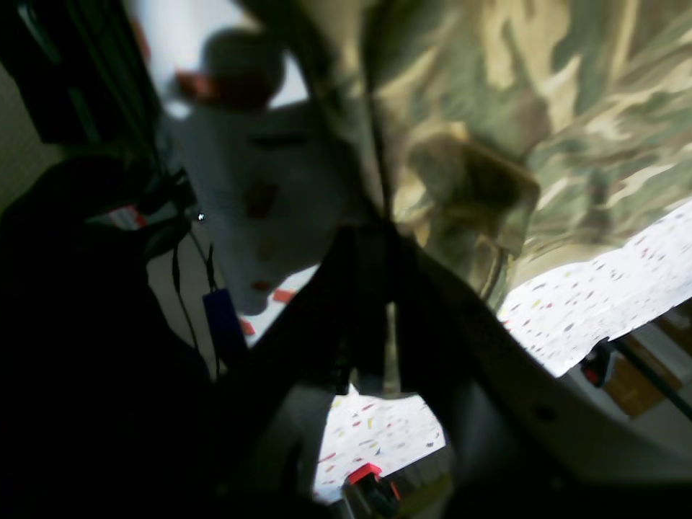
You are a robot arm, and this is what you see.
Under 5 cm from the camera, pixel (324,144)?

nope

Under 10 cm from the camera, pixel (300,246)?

nope

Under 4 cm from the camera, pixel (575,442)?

nope

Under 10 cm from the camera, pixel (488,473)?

yep

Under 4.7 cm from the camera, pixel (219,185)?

nope

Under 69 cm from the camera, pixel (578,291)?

yep

